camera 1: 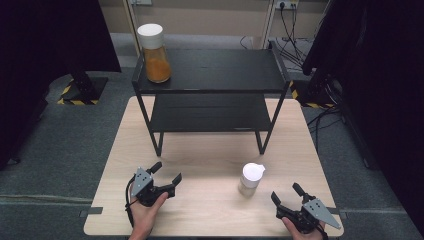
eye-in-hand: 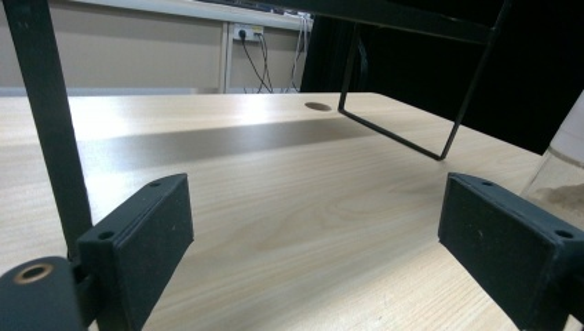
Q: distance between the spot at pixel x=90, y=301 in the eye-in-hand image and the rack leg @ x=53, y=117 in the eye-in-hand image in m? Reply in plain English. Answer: From the spot at pixel x=90, y=301 in the eye-in-hand image to the rack leg @ x=53, y=117 in the eye-in-hand image it is 0.117m.
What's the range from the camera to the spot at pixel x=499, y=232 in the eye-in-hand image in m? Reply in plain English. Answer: The spot at pixel x=499, y=232 in the eye-in-hand image lies at roughly 0.076m from the camera.
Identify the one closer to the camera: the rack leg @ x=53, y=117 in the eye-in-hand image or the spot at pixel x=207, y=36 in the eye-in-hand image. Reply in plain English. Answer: Of the rack leg @ x=53, y=117 in the eye-in-hand image and the spot at pixel x=207, y=36 in the eye-in-hand image, the camera is closer to the rack leg @ x=53, y=117 in the eye-in-hand image.
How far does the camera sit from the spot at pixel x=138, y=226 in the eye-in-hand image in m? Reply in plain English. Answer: The z-distance from the camera to the spot at pixel x=138, y=226 in the eye-in-hand image is 0.068m.
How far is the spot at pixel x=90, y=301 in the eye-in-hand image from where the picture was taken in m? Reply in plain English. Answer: The z-distance from the camera to the spot at pixel x=90, y=301 in the eye-in-hand image is 0.059m.
